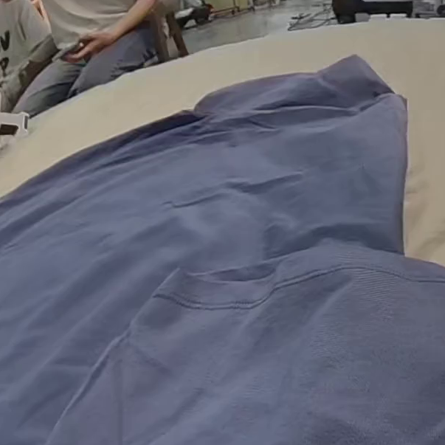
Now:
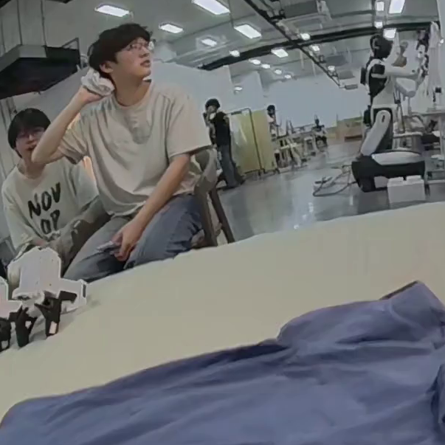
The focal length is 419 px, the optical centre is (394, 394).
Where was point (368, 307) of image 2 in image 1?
[296, 77]
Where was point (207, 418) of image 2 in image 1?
[110, 189]
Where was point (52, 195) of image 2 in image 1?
[0, 44]
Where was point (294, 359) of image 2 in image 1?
[208, 127]
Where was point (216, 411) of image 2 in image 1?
[121, 182]
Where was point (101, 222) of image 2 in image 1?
[50, 60]
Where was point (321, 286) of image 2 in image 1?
[259, 77]
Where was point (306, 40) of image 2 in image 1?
out of view
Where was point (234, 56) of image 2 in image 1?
out of view
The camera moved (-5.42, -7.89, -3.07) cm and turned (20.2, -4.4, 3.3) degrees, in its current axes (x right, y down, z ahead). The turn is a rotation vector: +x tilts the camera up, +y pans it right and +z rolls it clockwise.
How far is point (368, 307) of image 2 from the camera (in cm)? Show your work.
In image 1: (296, 77)
Lens distortion: too large to triangulate
Depth by eye ≈ 46.3 cm
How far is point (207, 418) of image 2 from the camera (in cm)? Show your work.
In image 1: (110, 189)
Lens distortion: too large to triangulate
Depth by eye ≈ 38.7 cm
